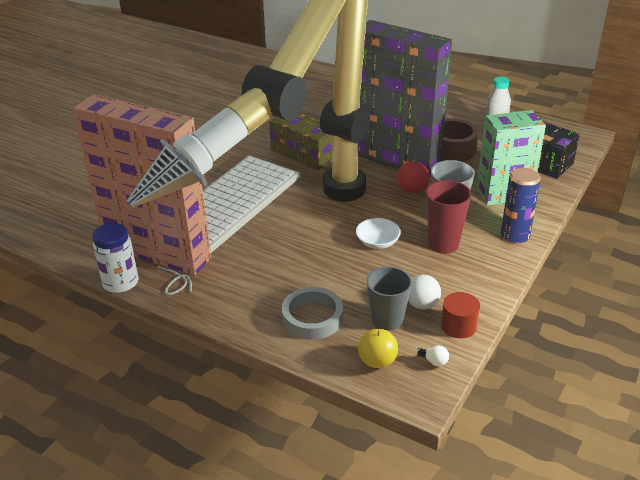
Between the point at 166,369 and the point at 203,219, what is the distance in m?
0.854

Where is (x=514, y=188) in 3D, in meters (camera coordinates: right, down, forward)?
(0.335, -0.089, 1.368)

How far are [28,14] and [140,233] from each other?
4.190 feet

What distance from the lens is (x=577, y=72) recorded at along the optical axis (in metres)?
3.431

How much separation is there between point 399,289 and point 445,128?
1.826 feet

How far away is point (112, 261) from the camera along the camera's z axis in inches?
51.12

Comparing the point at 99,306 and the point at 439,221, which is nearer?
the point at 439,221

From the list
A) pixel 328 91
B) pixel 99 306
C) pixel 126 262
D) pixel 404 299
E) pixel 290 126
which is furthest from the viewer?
pixel 99 306

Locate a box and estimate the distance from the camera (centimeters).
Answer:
(507, 151), 146.4 centimeters

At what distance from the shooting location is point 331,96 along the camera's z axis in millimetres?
1897

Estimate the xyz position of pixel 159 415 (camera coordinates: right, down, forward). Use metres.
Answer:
(-0.398, 0.435, 1.972)

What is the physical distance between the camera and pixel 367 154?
1.662m

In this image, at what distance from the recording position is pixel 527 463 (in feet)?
6.044

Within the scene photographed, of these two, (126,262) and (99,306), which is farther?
(99,306)

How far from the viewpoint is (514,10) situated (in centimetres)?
342.0

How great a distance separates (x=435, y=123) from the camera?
154.0 centimetres

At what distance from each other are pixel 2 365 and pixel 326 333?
1.229m

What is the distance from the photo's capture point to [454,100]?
1871 millimetres
